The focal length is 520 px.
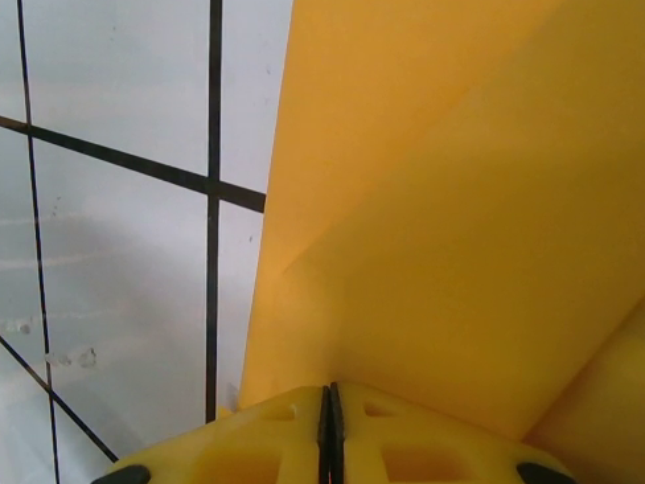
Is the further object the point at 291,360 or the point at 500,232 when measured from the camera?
the point at 291,360

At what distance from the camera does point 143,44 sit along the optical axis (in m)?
0.118

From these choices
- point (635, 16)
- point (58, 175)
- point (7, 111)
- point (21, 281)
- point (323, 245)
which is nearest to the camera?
point (635, 16)

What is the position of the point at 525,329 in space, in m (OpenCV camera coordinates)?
(0.026, 0.011, 0.069)

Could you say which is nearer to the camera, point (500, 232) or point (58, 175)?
point (500, 232)

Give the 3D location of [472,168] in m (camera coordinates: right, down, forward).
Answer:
(0.020, -0.010, 0.069)

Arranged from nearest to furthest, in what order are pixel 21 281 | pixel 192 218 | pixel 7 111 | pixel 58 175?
pixel 192 218 < pixel 58 175 < pixel 7 111 < pixel 21 281

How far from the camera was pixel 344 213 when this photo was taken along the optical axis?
0.281ft

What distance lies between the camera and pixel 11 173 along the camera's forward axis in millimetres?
190

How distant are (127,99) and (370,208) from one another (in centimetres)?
7.8

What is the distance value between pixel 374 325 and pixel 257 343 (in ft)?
0.110

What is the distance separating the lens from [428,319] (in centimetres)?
7.8

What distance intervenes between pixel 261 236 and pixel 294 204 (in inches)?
0.49

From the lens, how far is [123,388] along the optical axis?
157mm

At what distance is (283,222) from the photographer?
9.7 cm

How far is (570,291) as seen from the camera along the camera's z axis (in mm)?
64

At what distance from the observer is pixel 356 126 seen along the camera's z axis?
0.081 meters

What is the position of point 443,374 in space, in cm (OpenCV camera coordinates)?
(1.8, 2.0, 7.8)

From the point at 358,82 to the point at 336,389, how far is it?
0.050 metres

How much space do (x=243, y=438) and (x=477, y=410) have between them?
3.3 cm

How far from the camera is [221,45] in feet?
0.328

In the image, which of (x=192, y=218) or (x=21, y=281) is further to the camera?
(x=21, y=281)
